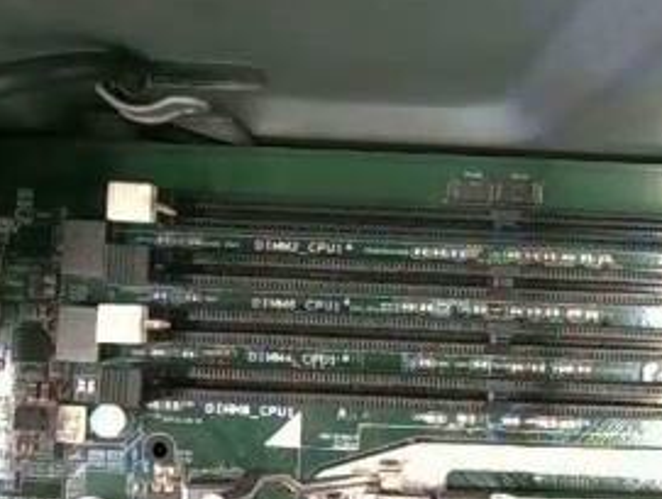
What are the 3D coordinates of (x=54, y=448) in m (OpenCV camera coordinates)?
(-0.051, 0.037, 0.177)

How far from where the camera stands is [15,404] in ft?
0.583

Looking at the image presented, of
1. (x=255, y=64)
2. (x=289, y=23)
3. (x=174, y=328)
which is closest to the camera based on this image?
(x=289, y=23)

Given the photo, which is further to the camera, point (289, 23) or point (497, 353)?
point (497, 353)

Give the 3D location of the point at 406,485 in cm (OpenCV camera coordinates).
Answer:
(1.4, 4.3, 17.4)

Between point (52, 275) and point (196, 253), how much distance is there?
1.08 inches

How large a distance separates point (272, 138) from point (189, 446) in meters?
0.059

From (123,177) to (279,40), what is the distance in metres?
0.056

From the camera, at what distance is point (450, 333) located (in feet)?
0.579

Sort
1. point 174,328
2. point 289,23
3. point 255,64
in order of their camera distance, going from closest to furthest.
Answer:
point 289,23 → point 255,64 → point 174,328

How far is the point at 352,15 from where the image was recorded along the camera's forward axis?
12.3 centimetres

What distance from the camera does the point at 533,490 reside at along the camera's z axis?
17.5cm

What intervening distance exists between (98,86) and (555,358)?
93 millimetres

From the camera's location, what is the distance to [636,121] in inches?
6.19

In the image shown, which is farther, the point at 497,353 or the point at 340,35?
the point at 497,353

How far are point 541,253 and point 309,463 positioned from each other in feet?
0.188

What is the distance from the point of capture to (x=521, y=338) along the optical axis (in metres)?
0.176

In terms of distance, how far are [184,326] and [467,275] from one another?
52 mm

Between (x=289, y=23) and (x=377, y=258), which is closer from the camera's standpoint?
(x=289, y=23)

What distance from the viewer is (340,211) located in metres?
0.178

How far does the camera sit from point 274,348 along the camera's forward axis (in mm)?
177

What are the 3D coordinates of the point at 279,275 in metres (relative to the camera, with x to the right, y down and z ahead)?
(-0.009, 0.005, 0.177)

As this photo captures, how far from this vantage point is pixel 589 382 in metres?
0.175
